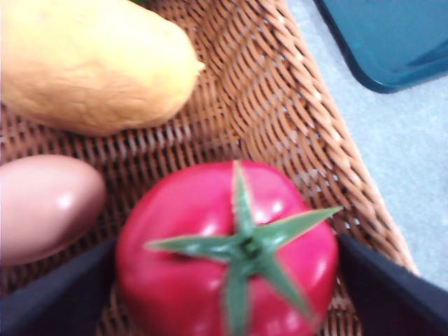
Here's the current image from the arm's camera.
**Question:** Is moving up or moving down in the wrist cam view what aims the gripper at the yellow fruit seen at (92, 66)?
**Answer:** up

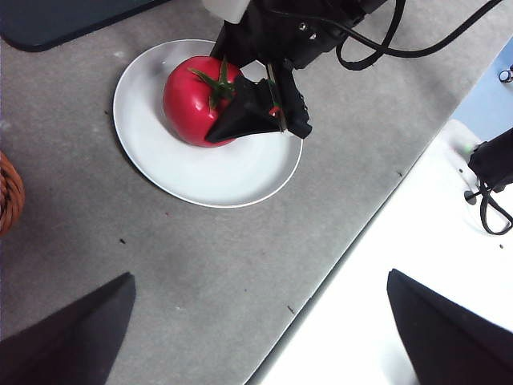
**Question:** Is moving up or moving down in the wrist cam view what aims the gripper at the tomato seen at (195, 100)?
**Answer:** up

